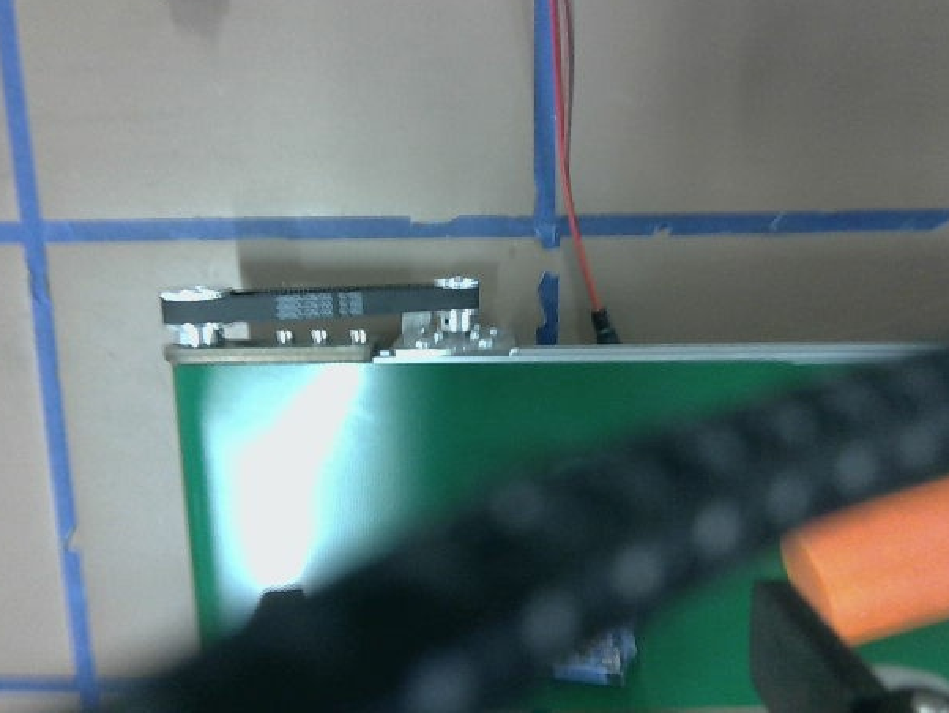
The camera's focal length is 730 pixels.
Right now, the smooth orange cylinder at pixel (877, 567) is 5.9 in from the gripper tips.
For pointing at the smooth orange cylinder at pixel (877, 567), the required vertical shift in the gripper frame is down.
